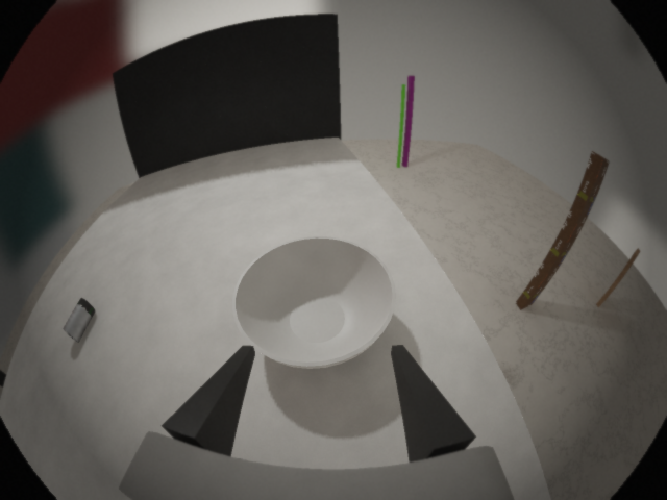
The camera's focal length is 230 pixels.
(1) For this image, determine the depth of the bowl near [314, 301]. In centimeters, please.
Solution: 23.8 centimeters.
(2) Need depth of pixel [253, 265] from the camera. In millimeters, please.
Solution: 214 millimeters.
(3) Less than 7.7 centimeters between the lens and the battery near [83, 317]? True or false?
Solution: False.
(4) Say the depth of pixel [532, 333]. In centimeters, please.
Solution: 103.7 centimeters.
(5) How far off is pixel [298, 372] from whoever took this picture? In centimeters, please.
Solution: 18.2 centimeters.
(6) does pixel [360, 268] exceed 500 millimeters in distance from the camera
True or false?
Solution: False.
